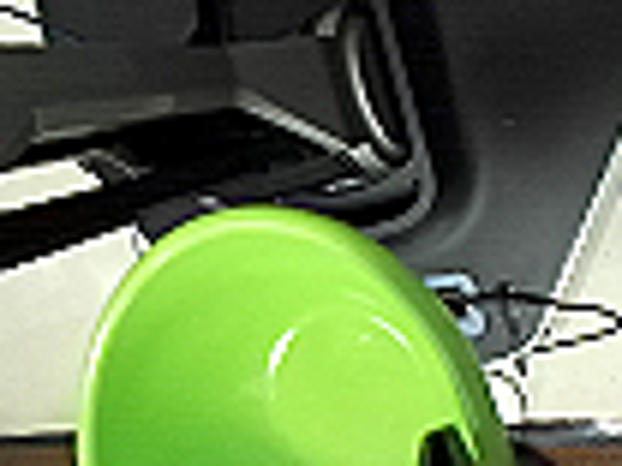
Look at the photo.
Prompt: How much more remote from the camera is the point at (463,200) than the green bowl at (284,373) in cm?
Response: 20.1 centimetres.

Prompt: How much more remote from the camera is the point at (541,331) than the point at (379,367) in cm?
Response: 20.6 centimetres.

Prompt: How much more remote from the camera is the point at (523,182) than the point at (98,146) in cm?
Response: 10.5 centimetres.

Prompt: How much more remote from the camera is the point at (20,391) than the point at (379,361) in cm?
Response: 120.6 centimetres.

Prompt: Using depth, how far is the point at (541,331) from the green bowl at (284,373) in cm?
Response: 26.2 centimetres.

